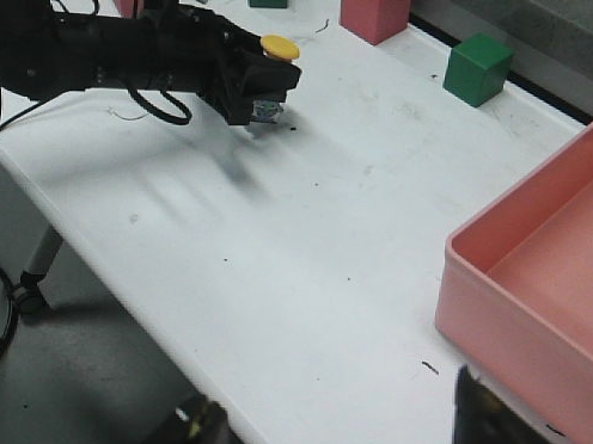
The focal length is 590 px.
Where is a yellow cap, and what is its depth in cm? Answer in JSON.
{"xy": [276, 47], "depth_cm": 53.9}
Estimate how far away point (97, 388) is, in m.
1.208
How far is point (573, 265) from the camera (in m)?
0.516
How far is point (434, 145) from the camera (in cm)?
60.7
